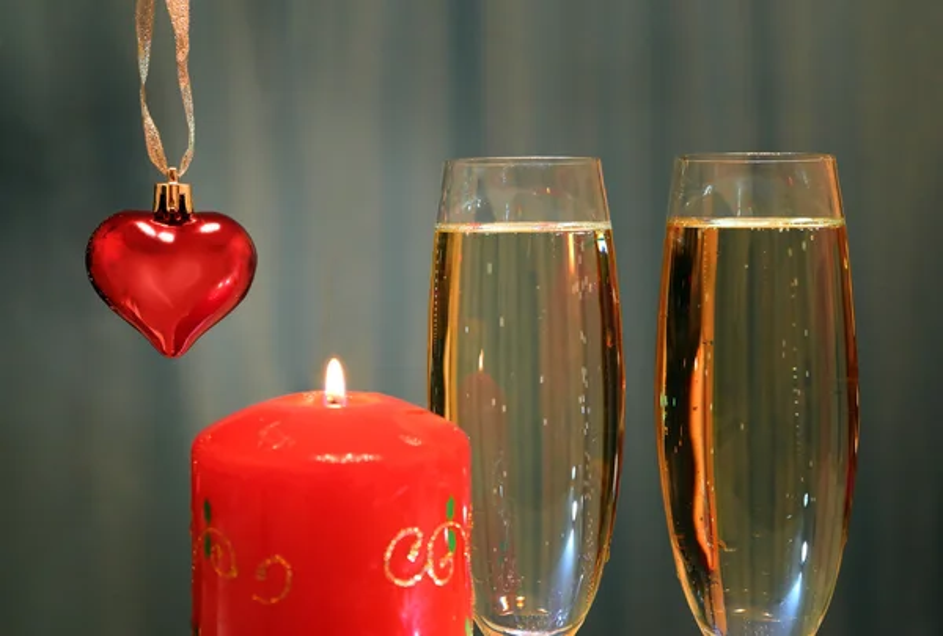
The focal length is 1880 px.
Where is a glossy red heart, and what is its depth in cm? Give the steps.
Location: (172, 274)
Opposite edges: (85, 266), (252, 278)
Span in the image = sqrt((252 - 85)^2 + (278 - 266)^2) = 167 px
Real span: about 4.9 cm
Distance from the camera = focal length * real span / span in the image = 1880 * 4.9 / 167 = 55.2 cm
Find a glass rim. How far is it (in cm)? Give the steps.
Location: (521, 160)
Opposite edges: (445, 162), (598, 159)
Span in the image = sqrt((598 - 445)^2 + (162 - 159)^2) = 153 px
Real span: about 4.6 cm
Distance from the camera = focal length * real span / span in the image = 1880 * 4.6 / 153 = 56.5 cm
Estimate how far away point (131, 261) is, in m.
0.55
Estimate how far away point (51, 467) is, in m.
0.62
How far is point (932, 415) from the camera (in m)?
0.69
